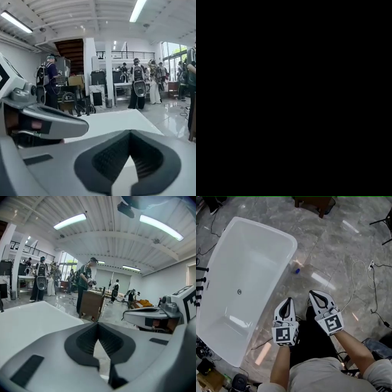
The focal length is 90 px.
How far away does point (132, 44) sit from the point where this was shot in meters? Answer: 4.23 m.
Has point (166, 115) got more than 4 m of space between it and the camera? Answer: No.
What distance is point (157, 97) from the camera at in meters? Answer: 2.54 m.
i need the depth for point (153, 112)
Give it in meters. Answer: 2.01 m.
How far off is point (104, 97) from whoever took this picture in meters? Answer: 2.84 m.
Find the distance between point (66, 47) and the camera. Give it in meters. Answer: 3.69 m.
I'd like the distance from the camera to point (181, 125). Give it in meters. Answer: 1.15 m.
How long would a straight line from point (157, 97) to point (66, 47) be in meters? Answer: 4.29 m.
